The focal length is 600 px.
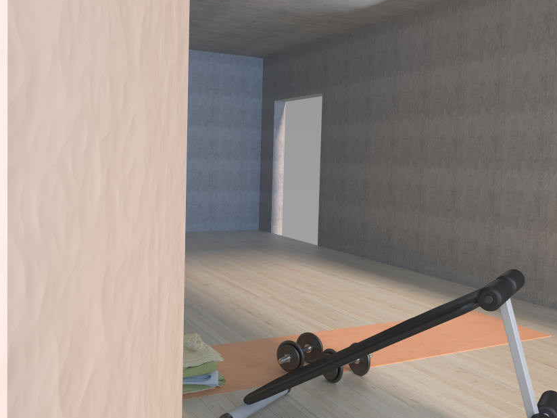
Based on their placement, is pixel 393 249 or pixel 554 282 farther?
pixel 393 249

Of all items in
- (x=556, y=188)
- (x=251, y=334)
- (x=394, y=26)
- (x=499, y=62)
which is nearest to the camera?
(x=251, y=334)

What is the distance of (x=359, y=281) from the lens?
5761 millimetres

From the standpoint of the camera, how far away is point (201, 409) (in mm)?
2773

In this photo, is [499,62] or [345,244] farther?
[345,244]

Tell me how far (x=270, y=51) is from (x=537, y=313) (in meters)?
5.75

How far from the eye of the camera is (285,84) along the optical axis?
893 cm

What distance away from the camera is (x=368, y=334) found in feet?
13.1

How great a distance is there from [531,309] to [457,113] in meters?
2.01

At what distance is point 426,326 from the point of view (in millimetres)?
2134

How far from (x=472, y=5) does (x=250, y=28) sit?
2.91 meters

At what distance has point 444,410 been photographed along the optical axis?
281cm

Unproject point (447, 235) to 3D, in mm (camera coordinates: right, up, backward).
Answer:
(1679, -265, -5897)

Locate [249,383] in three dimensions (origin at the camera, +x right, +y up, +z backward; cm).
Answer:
(-15, -89, -310)

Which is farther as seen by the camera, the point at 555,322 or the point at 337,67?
the point at 337,67

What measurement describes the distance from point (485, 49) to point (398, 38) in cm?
132

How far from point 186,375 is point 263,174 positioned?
689 cm

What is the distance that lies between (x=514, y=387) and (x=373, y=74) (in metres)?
4.60

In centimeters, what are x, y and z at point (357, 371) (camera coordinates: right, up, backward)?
(43, -88, -325)

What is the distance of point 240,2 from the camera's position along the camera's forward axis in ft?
20.3

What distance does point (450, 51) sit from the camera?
582 centimetres

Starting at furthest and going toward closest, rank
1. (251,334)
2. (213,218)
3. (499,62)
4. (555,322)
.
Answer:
1. (213,218)
2. (499,62)
3. (555,322)
4. (251,334)

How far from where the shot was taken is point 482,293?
6.49ft
